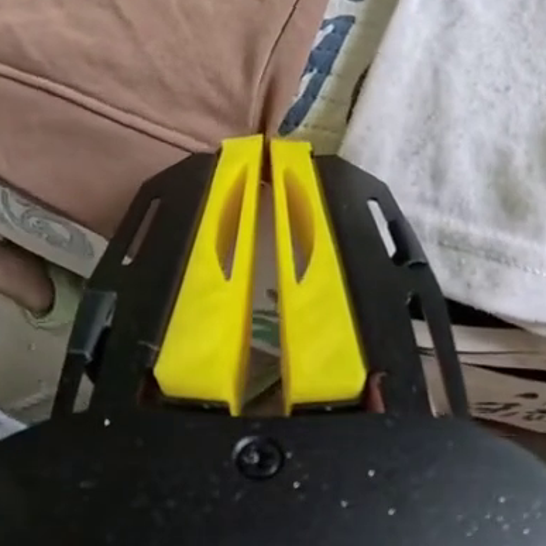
The camera sees the spot at pixel column 339, row 119 at a depth of 18.4 cm.
The camera sees the spot at pixel column 383, row 7 at a depth of 20.0 cm.
The camera sees the spot at pixel column 481, row 0 at a depth of 15.6 cm.
The camera sees the spot at pixel column 19, row 69 at a depth of 21.5 cm.
The camera sees the spot at pixel column 302, row 61 at a depth of 19.4 cm.
The camera sees the spot at pixel column 407, row 184 at a depth of 14.1 cm.
